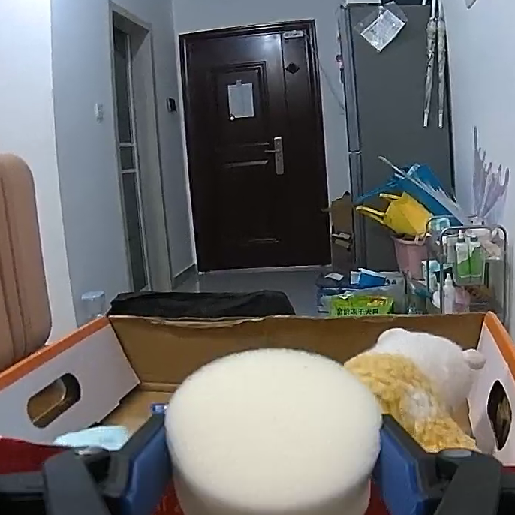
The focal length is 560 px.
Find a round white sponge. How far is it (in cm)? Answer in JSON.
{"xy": [273, 435], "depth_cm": 11.5}
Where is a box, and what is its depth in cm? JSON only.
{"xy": [115, 368], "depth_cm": 46.3}
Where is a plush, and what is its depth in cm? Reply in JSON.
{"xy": [420, 377], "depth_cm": 25.4}
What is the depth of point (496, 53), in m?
1.760
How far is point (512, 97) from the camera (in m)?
1.653
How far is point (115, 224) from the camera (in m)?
3.323
